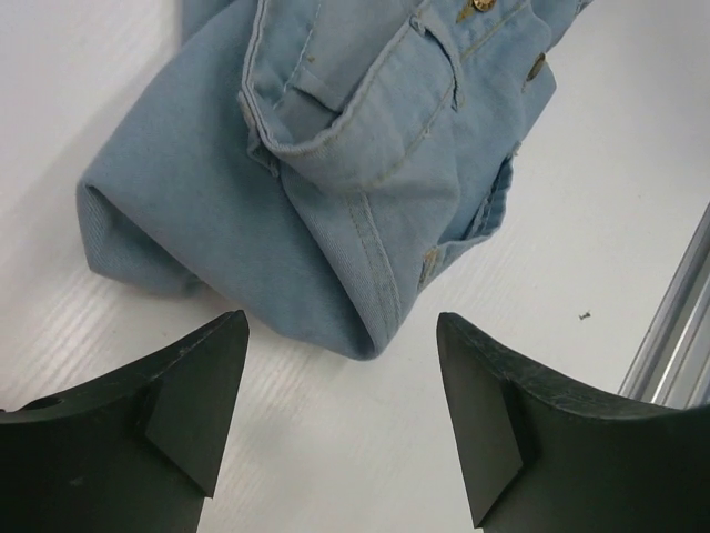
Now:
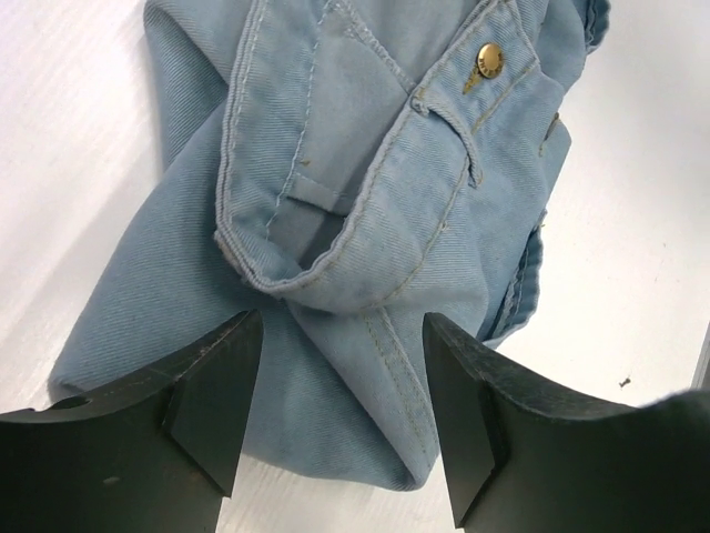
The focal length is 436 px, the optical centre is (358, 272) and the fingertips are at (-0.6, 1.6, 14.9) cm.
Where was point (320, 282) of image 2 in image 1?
[318, 155]
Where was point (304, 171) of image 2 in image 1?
[309, 66]
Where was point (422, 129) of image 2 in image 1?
[417, 45]
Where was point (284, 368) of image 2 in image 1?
[270, 238]
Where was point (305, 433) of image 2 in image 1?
[285, 298]
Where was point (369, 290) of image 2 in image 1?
[357, 173]
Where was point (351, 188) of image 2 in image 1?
[347, 89]
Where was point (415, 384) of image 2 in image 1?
[385, 263]
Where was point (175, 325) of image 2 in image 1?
[182, 164]
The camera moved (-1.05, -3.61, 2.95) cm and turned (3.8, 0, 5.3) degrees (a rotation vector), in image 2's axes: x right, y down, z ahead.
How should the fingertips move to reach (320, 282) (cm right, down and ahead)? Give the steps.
Same point in image 1: (318, 155)
Lens distortion: small
Corrected for the turn = (318, 155) rotated by (-3.8, 0, -5.3) degrees = (309, 190)
Parallax in y = 190 - 282 = -92 px
Pixels from centre = 190 - 272 = -82 px
Depth = (focal length × move down - pixels from centre × move ahead) / parallax = (436 × (-3.61) - (-82) × 2.95) / (-92) = (-1573.96 - (-241.9)) / (-92) = -1332.06 / (-92) = 14.5 cm
Right of the camera = (x - centre x) × depth / focal length = (320 - 358) × 14.5 / 436 = -1.3 cm
Down from the camera = (y - centre y) × depth / focal length = (282 - 272) × 14.5 / 436 = 0.3 cm
From the fingertips = (right, down, depth) - fingertips = (-1.3, 0.3, 14.5) - (-0.6, 1.6, 14.9) = (-0.7, -1.3, -0.4) cm
Between the fingers? maybe
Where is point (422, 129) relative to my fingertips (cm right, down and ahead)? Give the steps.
Same point in image 1: (417, 45)
Lens distortion: small
Corrected for the turn = (417, 45) rotated by (-3.8, 0, -5.3) degrees = (396, 76)
Parallax in y = 76 - 129 = -53 px
Pixels from centre = 76 - 272 = -196 px
Depth = (focal length × move down - pixels from centre × move ahead) / parallax = (436 × (-3.61) - (-196) × 2.95) / (-53) = (-1573.96 - (-578.2)) / (-53) = -995.76 / (-53) = 18.8 cm
Right of the camera = (x - centre x) × depth / focal length = (422 - 358) × 18.8 / 436 = 2.8 cm
Down from the camera = (y - centre y) × depth / focal length = (129 - 272) × 18.8 / 436 = -6.2 cm
From the fingertips = (right, down, depth) - fingertips = (2.8, -6.2, 18.8) - (-0.6, 1.6, 14.9) = (3.4, -7.8, 3.9) cm
Between the fingers? no
